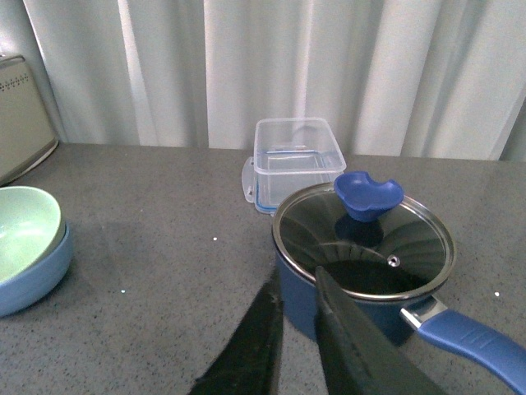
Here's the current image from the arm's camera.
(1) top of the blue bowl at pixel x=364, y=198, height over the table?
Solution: It reaches 5.4 inches.
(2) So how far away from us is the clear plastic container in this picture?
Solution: Depth: 25.9 inches.
